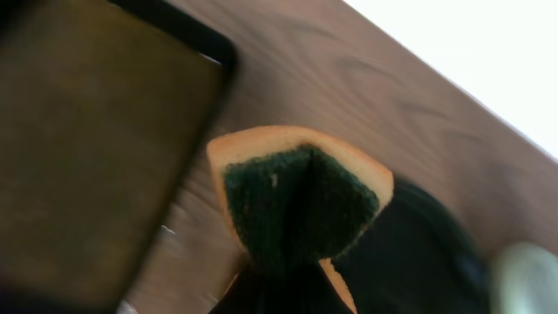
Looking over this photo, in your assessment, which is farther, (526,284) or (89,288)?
(526,284)

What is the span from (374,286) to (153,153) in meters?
0.274

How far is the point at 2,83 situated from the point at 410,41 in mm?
465

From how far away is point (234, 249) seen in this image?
267 millimetres

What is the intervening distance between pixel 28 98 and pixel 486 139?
0.586 m

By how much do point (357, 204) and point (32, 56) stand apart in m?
0.291

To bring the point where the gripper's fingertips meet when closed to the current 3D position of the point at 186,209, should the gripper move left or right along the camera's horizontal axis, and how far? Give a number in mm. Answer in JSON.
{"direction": "left", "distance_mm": 86}

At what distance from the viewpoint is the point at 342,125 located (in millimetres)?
348

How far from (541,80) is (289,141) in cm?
49.6

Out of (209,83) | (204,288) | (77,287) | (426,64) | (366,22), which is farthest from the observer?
(426,64)

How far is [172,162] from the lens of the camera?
25.7cm

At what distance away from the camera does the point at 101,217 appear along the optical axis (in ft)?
0.746

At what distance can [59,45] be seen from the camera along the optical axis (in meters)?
0.241

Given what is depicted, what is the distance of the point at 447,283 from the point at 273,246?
38.5 cm

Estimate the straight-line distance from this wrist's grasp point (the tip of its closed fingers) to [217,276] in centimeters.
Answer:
18.6

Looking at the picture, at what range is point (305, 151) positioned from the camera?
0.077 metres

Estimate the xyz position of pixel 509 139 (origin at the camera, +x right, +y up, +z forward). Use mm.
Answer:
(395, 31, 484)

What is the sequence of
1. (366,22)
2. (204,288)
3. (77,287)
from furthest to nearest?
(366,22) → (204,288) → (77,287)

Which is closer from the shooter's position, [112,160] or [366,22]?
[112,160]

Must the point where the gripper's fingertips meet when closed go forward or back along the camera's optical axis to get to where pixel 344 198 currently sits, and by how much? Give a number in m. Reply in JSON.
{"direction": "back", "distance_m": 0.021}

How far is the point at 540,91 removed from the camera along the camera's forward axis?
41.2cm

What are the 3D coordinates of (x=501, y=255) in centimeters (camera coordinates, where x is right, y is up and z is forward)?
(32.7, -14.4, 41.5)

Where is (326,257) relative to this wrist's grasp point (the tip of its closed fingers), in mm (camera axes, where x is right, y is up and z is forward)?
(13, 6, -18)

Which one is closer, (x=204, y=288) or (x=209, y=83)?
(x=204, y=288)

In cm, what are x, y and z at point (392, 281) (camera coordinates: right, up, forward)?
(13.0, -14.4, 32.9)

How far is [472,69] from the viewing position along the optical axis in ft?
1.370

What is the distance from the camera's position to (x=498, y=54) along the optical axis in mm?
382
